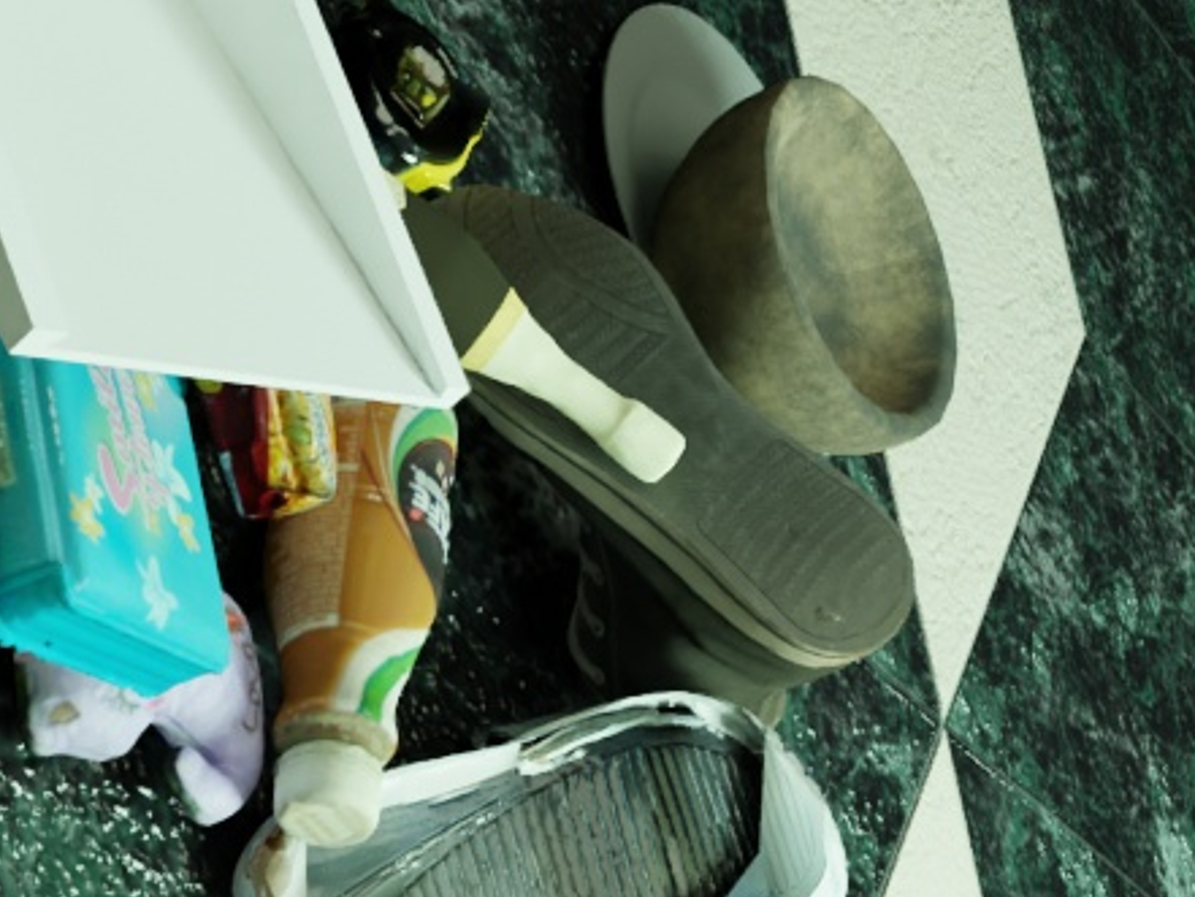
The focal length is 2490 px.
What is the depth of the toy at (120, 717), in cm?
73.9
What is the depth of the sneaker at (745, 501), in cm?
93.0
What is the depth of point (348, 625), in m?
0.77
